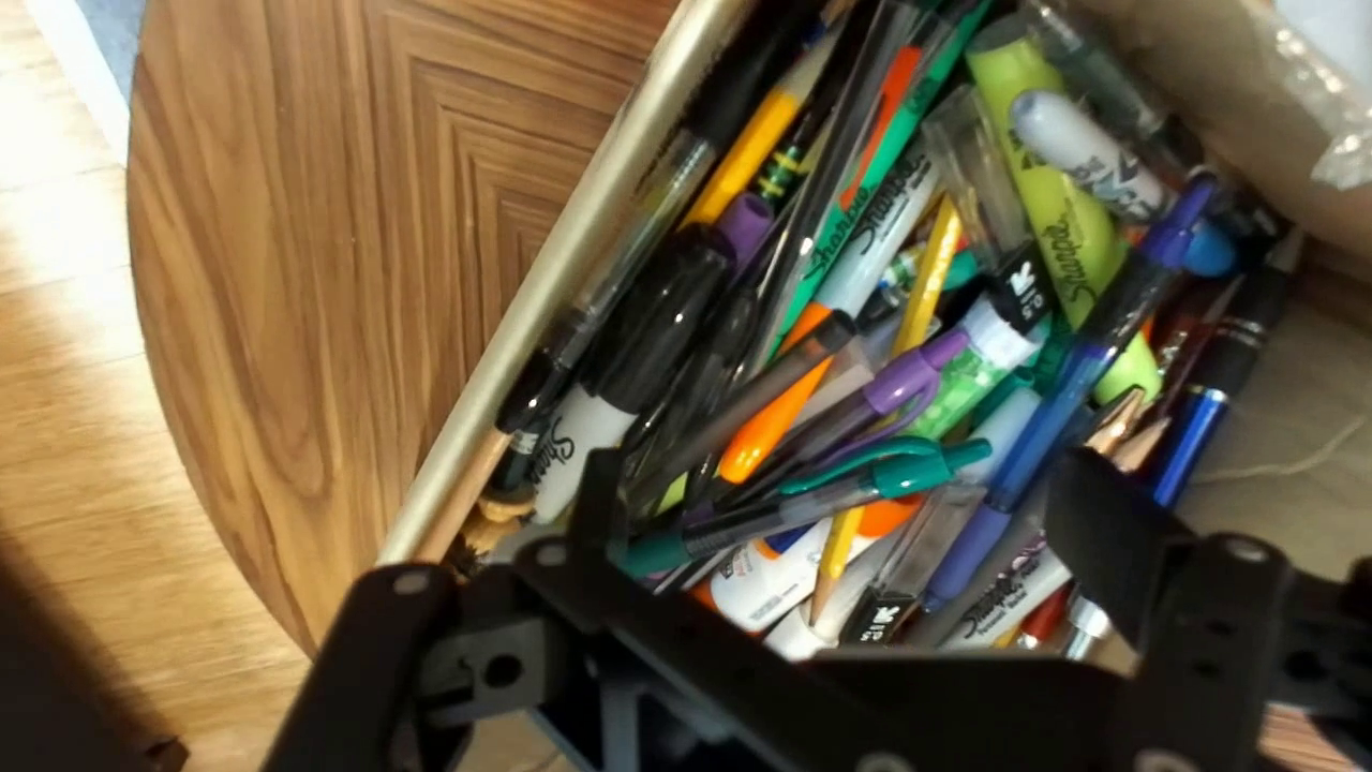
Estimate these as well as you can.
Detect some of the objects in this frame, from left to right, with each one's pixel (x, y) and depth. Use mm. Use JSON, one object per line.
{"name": "purple pen", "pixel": [747, 221], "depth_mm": 177}
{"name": "orange marker", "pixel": [754, 442], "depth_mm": 196}
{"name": "yellow pencil", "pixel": [773, 116], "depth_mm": 172}
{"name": "teal pen", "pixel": [802, 503], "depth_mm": 214}
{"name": "purple pen", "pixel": [911, 380], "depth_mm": 199}
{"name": "green marker", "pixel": [940, 55], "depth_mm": 174}
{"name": "yellow pencil", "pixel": [947, 231], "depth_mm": 195}
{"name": "green marker", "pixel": [994, 349], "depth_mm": 204}
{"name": "lime green highlighter", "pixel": [1082, 251], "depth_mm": 189}
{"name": "blue pen", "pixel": [1139, 286], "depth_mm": 184}
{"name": "blue pen", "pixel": [1226, 362], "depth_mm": 213}

